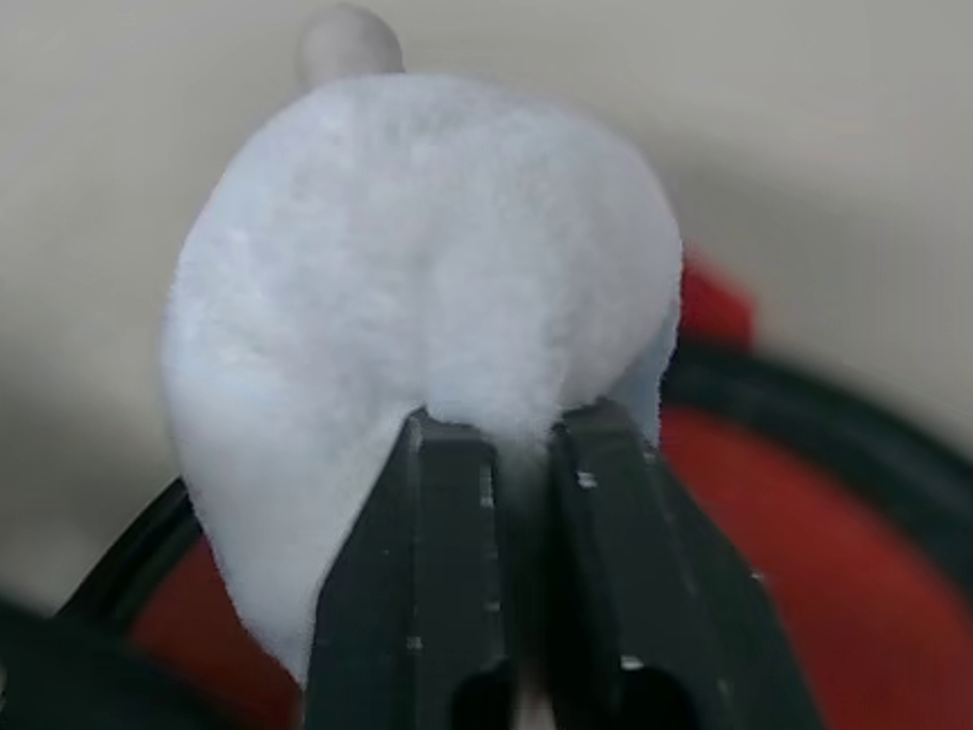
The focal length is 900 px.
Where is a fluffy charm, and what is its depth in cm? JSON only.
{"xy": [448, 246], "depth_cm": 9.0}
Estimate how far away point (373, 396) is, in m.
0.091
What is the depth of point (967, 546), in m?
0.130
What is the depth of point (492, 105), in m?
0.100
